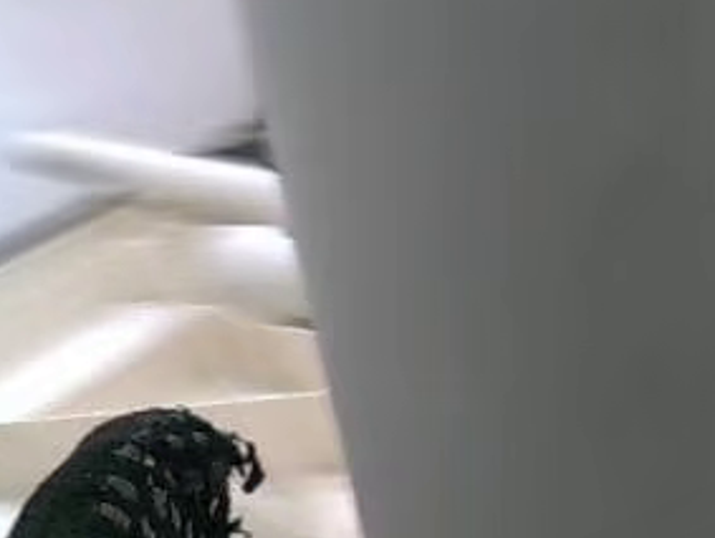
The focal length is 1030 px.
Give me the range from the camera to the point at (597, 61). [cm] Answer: The point at (597, 61) sits about 3.8 cm away.
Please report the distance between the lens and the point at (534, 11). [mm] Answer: About 38 mm from the camera.
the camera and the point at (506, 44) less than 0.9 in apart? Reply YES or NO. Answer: NO
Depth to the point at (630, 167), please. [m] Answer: Approximately 0.039 m.
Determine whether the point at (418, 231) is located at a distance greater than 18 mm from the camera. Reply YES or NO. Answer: YES
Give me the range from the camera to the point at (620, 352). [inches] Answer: 1.6 in from the camera.
